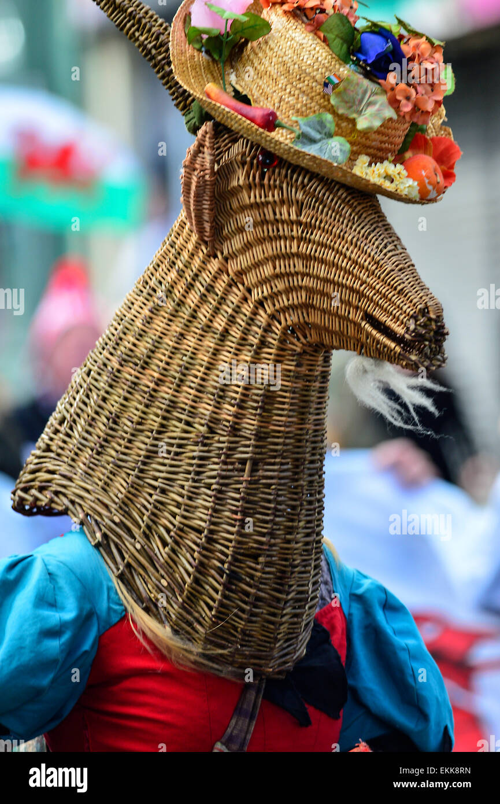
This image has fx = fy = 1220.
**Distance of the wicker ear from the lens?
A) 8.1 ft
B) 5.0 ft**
B) 5.0 ft

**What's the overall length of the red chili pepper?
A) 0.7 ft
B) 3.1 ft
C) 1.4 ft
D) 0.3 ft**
D) 0.3 ft

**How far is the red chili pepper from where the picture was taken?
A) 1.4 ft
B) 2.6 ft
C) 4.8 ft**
C) 4.8 ft

